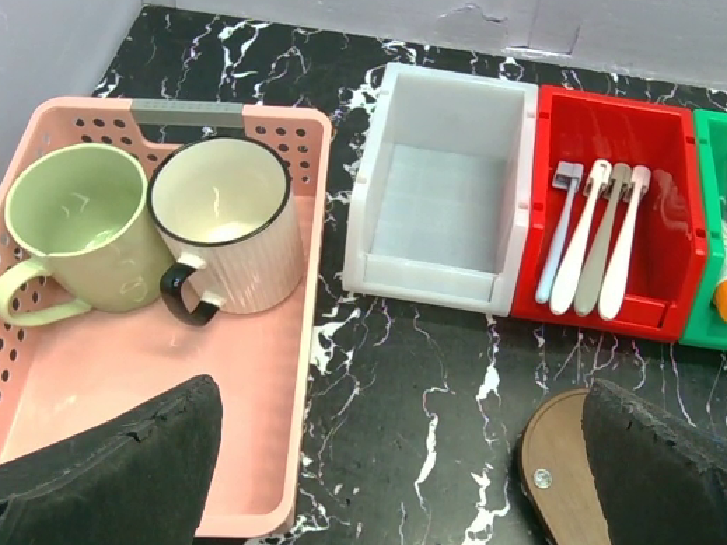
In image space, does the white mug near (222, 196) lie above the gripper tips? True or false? True.
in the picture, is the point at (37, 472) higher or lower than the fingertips In the picture, the point at (37, 472) appears lower than the fingertips.
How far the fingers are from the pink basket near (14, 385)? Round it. It's 0.36 m.
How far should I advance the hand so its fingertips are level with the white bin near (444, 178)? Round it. Looks like 0.34 m.
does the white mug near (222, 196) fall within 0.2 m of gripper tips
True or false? False.
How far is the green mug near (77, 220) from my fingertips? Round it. 0.36 m in a straight line.
